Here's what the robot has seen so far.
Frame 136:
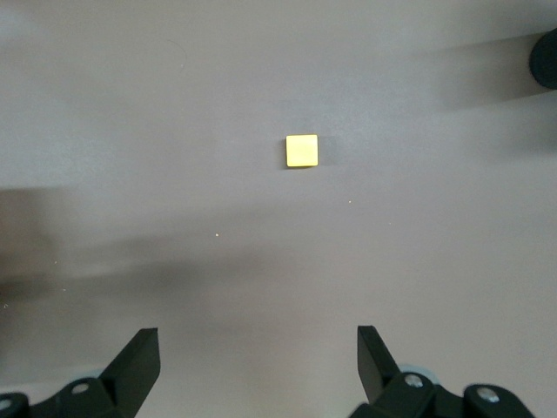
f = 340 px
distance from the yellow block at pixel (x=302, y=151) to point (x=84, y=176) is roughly 39.5cm
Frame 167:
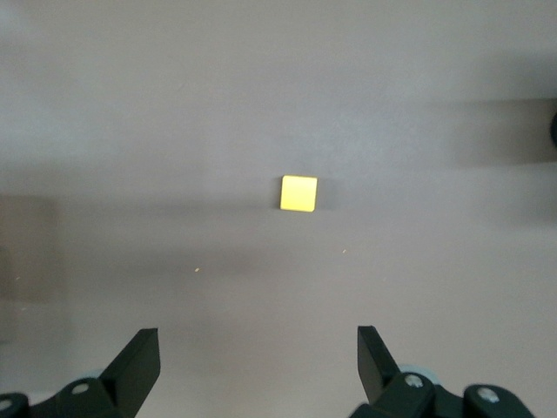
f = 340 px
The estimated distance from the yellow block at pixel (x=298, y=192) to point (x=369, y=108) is 17.6cm.
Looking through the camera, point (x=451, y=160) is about 53.1cm away.
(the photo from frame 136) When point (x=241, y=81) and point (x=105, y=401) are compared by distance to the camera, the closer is point (x=105, y=401).
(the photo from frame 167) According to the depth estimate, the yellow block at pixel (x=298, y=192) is 50.0cm from the camera.
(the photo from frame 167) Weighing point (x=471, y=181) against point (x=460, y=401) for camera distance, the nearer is point (x=460, y=401).
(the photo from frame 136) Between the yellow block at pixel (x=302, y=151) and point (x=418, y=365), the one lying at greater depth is point (x=418, y=365).
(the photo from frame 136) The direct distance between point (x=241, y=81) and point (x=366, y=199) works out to 29.9cm.
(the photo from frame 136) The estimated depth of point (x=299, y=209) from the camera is 60.3cm.
